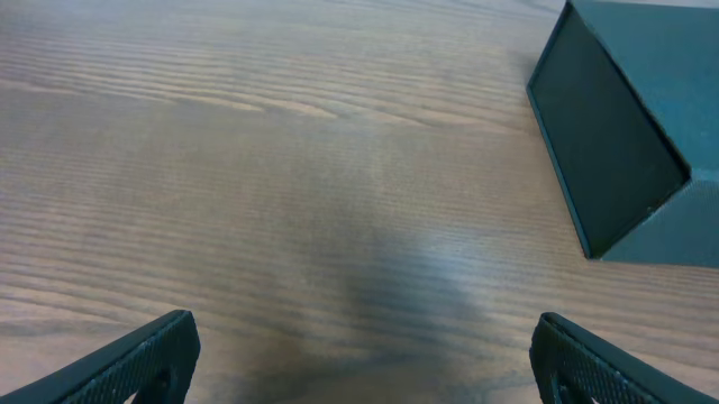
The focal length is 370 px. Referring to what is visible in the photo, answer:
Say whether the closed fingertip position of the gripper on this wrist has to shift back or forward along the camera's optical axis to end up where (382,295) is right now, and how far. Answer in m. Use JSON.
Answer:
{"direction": "forward", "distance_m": 0.120}

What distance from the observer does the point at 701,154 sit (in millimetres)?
171

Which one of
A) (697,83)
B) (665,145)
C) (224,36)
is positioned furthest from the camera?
(224,36)

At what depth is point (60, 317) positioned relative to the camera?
0.200 m

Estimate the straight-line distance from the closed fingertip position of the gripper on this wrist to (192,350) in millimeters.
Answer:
44

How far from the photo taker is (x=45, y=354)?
7.42 inches

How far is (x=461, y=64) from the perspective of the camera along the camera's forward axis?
1.170 ft

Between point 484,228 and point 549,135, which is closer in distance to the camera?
point 484,228

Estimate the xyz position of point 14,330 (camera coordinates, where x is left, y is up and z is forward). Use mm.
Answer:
(187, -69, 194)

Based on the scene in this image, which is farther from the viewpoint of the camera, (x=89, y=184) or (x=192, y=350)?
(x=89, y=184)

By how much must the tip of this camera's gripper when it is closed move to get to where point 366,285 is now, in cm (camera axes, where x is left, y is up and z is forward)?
(-0.3, -1.6, 12.4)

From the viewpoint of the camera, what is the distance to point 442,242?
23.8 centimetres

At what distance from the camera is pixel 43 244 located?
224 millimetres

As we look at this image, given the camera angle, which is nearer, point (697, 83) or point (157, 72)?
point (697, 83)

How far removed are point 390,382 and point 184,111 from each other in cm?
25.8

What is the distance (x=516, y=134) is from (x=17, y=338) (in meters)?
0.355

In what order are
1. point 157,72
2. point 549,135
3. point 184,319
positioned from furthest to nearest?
point 157,72 > point 549,135 > point 184,319

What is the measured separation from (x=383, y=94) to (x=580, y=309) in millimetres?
222

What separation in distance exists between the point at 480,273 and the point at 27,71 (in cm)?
41.4

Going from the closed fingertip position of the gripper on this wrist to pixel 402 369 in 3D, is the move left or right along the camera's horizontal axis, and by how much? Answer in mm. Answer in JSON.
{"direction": "right", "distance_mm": 22}

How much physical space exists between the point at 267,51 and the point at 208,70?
0.197 ft

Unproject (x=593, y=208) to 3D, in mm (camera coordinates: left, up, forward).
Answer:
(-147, -3, 230)

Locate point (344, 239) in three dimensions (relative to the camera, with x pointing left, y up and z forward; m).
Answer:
(0.012, -0.024, 0.236)

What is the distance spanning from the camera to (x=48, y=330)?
0.195 meters

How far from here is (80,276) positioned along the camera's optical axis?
213 mm

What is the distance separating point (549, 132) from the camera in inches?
11.40
